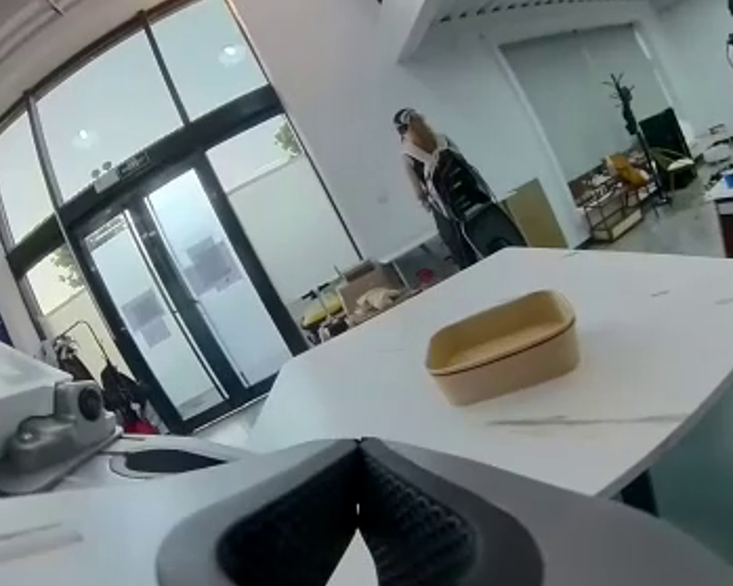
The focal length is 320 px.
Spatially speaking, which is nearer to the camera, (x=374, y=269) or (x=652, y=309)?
(x=652, y=309)

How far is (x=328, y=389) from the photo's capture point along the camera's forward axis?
0.554m

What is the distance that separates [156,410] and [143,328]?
0.870m

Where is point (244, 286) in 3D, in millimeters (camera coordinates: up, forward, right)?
(60, 2977, -1185)

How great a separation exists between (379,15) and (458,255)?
2688 millimetres

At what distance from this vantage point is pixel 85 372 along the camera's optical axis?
2.385 m

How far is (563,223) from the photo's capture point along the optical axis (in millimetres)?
3112

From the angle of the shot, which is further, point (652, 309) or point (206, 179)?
point (206, 179)

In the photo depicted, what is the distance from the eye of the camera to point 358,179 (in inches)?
110.34

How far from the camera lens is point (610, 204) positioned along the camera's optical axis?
3.066 meters

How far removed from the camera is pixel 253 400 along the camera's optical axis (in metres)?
3.089

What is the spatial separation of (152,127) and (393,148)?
2448 mm

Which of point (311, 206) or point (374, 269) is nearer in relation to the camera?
point (374, 269)

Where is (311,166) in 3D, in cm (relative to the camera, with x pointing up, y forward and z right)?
(122.4, 293.4, -53.0)

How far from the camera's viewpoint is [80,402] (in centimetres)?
13.0

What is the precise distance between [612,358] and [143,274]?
354.0 centimetres

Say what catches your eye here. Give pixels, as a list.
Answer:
- container [503,343]

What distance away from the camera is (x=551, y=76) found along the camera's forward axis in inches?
119.43
